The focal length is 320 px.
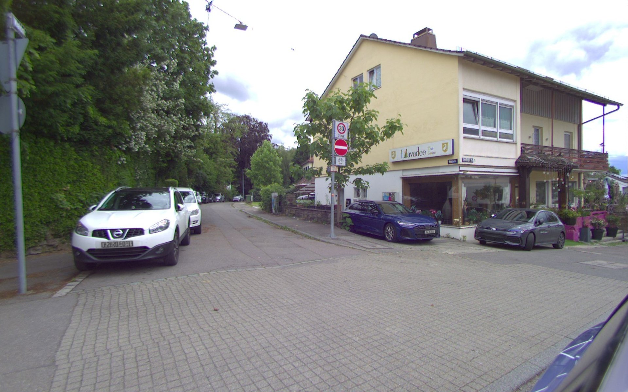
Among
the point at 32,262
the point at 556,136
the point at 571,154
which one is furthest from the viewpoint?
the point at 556,136

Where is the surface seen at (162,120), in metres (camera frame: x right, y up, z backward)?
(-5.89, 2.78, -12.95)

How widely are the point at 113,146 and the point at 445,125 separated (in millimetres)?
12196

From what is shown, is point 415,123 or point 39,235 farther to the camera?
point 415,123

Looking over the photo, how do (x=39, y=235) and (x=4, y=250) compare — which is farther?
(x=39, y=235)

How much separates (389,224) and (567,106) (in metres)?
17.0

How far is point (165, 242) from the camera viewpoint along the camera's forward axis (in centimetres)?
618

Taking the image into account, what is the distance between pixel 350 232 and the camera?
1269 cm

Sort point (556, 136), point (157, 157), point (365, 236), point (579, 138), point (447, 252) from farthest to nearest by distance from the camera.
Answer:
1. point (579, 138)
2. point (556, 136)
3. point (157, 157)
4. point (365, 236)
5. point (447, 252)

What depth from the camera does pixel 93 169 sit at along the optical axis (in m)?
9.03

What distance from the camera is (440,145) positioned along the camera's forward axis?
13.4 m

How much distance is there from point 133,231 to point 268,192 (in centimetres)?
1674

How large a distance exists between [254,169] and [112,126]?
3638 cm

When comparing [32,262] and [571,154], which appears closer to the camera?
[32,262]

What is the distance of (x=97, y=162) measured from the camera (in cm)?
931

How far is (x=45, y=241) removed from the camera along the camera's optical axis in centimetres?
781

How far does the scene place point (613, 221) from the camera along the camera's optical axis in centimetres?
1821

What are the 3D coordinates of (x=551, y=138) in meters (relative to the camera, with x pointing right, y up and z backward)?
(14.38, 3.10, -19.30)

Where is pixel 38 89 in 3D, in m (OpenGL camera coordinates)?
(-5.06, 1.85, -6.04)

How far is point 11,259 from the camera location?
278 inches

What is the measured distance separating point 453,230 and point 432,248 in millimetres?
3505

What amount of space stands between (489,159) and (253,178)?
35.5m

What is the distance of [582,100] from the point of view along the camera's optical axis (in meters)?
21.2
